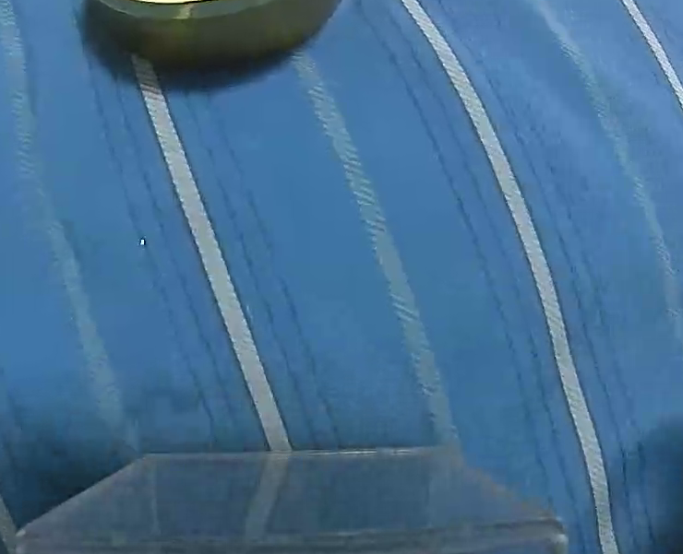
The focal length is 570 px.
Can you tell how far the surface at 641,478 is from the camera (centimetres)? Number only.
14.1
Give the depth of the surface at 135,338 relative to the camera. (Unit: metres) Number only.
0.136
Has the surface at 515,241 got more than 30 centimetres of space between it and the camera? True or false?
false
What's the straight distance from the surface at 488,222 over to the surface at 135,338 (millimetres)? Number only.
94
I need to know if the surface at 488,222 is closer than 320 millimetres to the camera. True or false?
true
